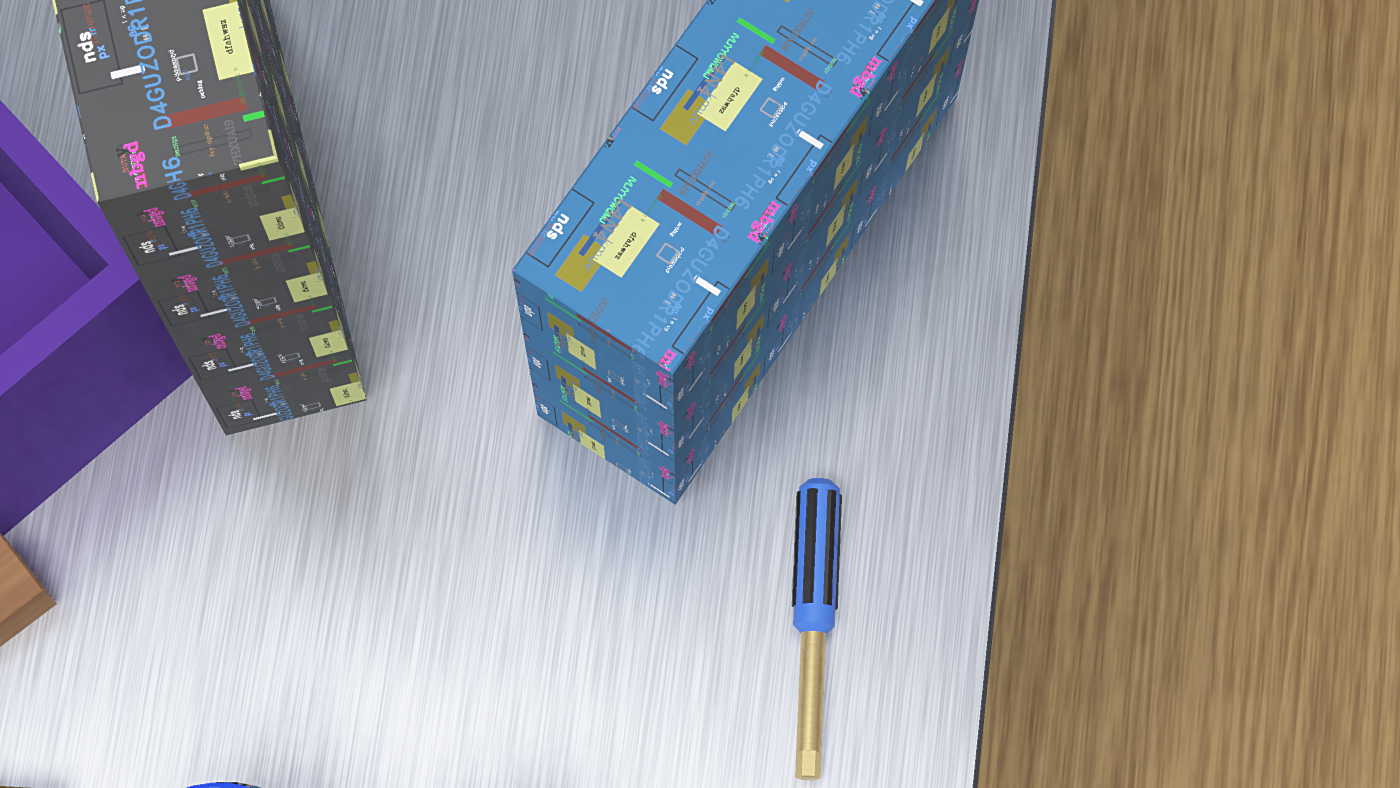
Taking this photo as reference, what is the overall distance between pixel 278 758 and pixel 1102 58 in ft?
3.833

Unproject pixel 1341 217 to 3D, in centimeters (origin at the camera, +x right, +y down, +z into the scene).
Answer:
(44.7, -12.3, 213.4)

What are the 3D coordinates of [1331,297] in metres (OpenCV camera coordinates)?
(0.437, -0.067, 2.117)

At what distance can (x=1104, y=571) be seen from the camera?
2.063 metres

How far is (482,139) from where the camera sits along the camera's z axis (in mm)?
1221

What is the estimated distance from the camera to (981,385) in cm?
119.3

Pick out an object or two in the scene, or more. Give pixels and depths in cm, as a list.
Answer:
- screwdriver (814, 609): 115.2 cm

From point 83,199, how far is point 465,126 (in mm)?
189

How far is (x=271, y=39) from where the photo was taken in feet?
3.750

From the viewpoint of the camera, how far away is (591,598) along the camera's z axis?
1.169 m

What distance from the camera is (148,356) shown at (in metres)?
1.143

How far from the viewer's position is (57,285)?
3.938 ft

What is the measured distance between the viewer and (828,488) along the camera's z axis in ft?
3.824

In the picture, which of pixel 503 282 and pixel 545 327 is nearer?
pixel 545 327

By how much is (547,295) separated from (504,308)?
0.610 ft

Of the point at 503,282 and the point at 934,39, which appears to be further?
the point at 503,282

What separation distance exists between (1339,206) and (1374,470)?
0.626 ft

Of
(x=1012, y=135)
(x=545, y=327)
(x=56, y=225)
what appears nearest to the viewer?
(x=545, y=327)
